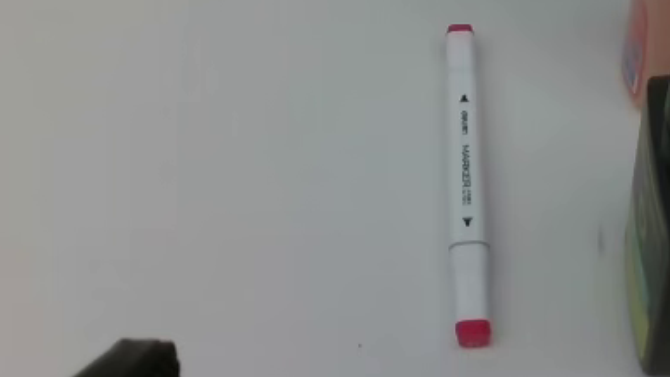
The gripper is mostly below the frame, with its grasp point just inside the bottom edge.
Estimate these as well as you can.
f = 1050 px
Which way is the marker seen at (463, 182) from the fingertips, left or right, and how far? 1.1 centimetres left, roughly.
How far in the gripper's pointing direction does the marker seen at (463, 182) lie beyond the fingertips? It's 27.0 centimetres.
